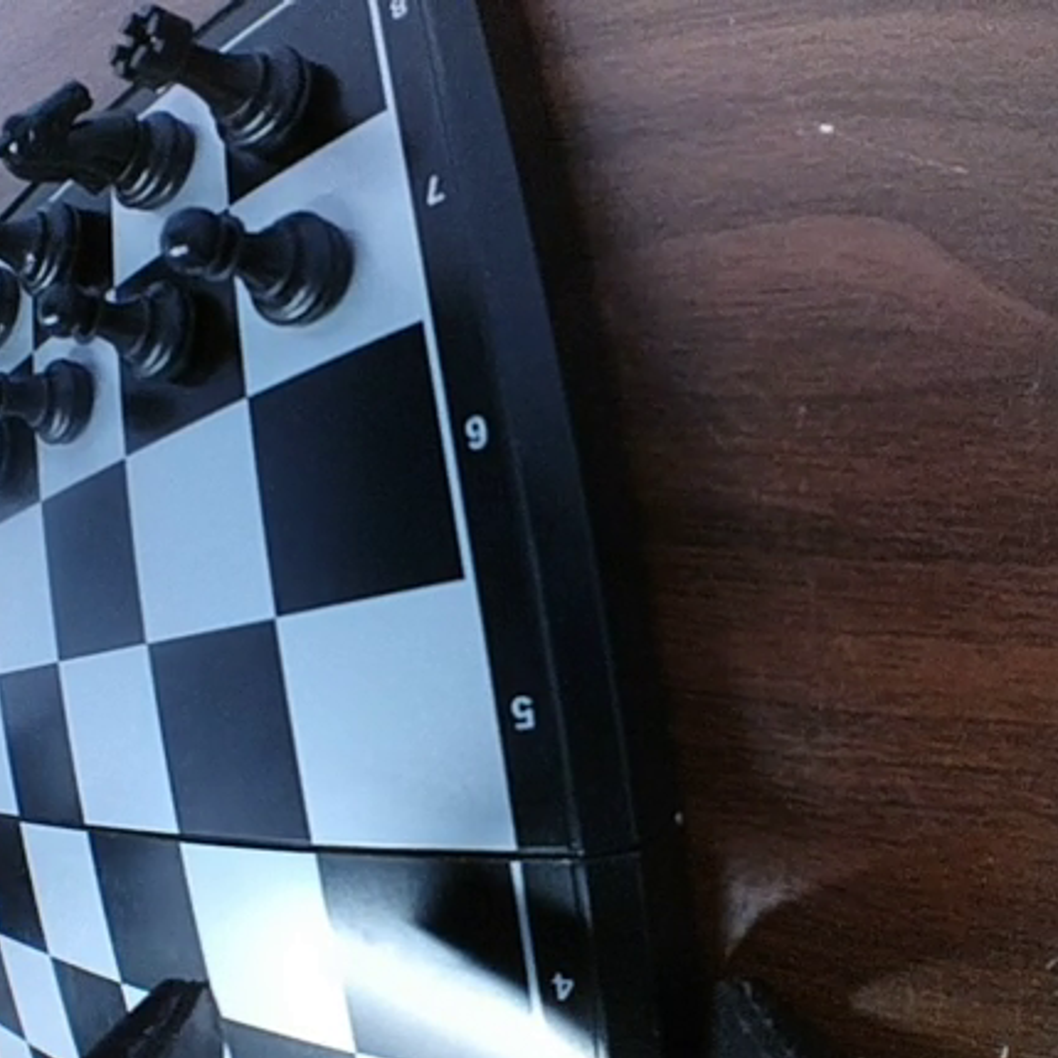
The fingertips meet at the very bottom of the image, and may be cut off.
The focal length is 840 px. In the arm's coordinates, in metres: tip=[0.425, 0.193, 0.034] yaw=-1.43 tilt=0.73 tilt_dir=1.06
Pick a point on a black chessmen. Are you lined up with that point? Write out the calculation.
Black chessmen: at (297, 265)
Spot straight below the gripper: (481, 1022)
Gap right in the picture ≈ -0.020 m
Gap up in the picture ≈ 0.096 m
Picture right, in the arm's axes = (cos(yaw), sin(yaw)) = (cos(-1.43), sin(-1.43)) = (0.140, -0.990)
Picture up, in the arm's axes = (-sin(yaw), cos(yaw)) = (0.990, 0.140)
Move = gap right · picture right + gap up · picture up = -0.020 · (0.140, -0.990) + 0.096 · (0.990, 0.140) = (0.092, 0.033) m
Goal = tip + move = (0.425, 0.193) + (0.092, 0.033) = (0.517, 0.226) m
Length of the move = √(0.092² + 0.033²) = 0.098 m
Lined up (within 0.02 m)? 0.098 ≥ 0.02, so no
